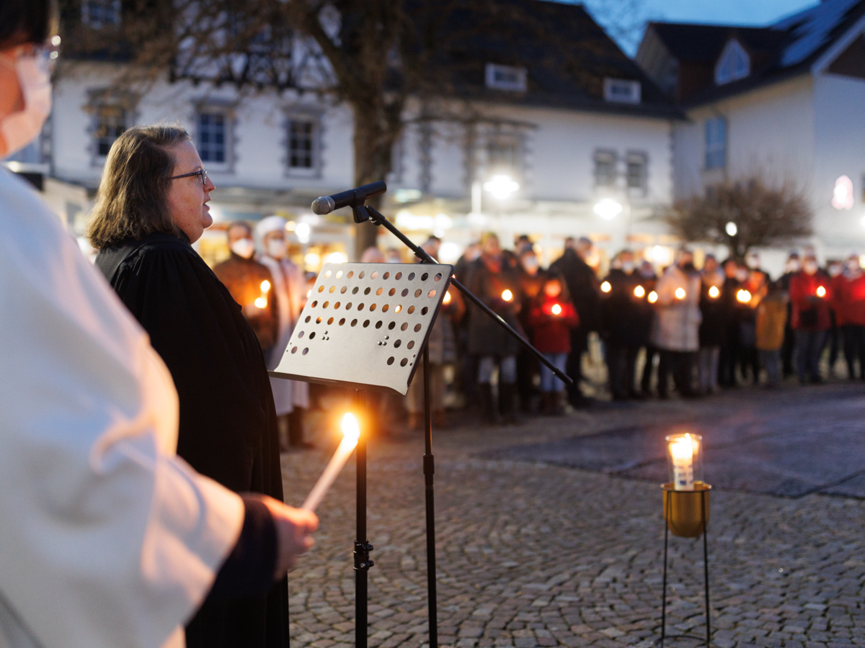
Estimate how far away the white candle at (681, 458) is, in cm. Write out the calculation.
Edges: (684, 434), (685, 490)
True size across the line of sight ≈ 23.0 cm
Size in the image = √((685 - 684)² + (490 - 434)²) = 56 px
Focal length ≈ 860 px
Distance = focal length × true size / size in the image = 860 × 23.0 / 56 = 353.2 cm
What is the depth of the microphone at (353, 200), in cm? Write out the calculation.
Edges: (312, 209), (386, 188)
True size across the line of sight ≈ 26.7 cm
Size in the image = √((386 - 312)² + (209 - 188)²) = 77 px
Distance = focal length × true size / size in the image = 860 × 26.7 / 77 = 298.2 cm
